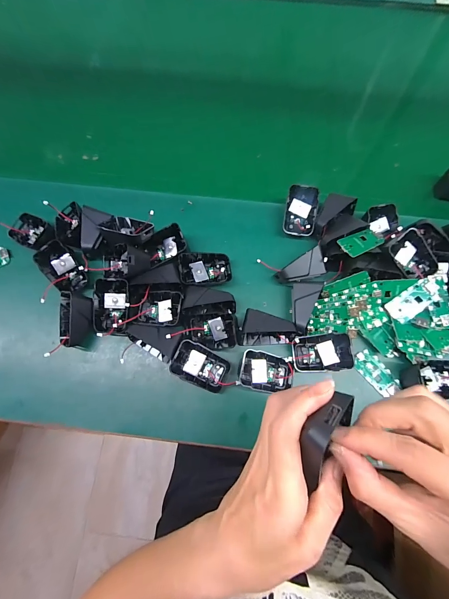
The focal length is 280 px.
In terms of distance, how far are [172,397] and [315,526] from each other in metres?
0.226

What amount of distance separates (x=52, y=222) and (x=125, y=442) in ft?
2.959

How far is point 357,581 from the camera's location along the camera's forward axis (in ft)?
0.761

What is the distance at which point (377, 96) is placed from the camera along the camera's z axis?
675 millimetres

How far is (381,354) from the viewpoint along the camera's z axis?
1.220 ft

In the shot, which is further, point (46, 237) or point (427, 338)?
point (46, 237)

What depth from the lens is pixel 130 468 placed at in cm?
103.7

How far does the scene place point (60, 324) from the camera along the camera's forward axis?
1.264 ft

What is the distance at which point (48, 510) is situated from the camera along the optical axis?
0.992 m

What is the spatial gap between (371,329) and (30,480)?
1212 millimetres

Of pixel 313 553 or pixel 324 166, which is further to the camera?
pixel 324 166

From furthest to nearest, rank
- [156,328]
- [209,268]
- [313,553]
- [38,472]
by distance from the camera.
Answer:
[38,472] > [209,268] > [156,328] > [313,553]

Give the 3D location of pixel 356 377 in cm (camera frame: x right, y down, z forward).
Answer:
(17.1, 10.0, 36.4)

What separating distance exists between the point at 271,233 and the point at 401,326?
0.216m

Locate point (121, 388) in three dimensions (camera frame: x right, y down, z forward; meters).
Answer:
(-0.130, 0.112, 0.362)

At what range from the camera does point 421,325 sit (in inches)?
13.97

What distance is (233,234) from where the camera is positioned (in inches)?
17.02

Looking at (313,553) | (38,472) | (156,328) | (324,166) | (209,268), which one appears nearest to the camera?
(313,553)

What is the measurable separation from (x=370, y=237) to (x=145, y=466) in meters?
1.078

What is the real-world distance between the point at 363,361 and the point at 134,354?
0.989 ft

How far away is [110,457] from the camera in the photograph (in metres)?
1.037

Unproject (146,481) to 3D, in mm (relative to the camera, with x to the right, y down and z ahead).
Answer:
(-282, 659, 1037)

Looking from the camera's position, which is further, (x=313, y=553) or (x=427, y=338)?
(x=427, y=338)
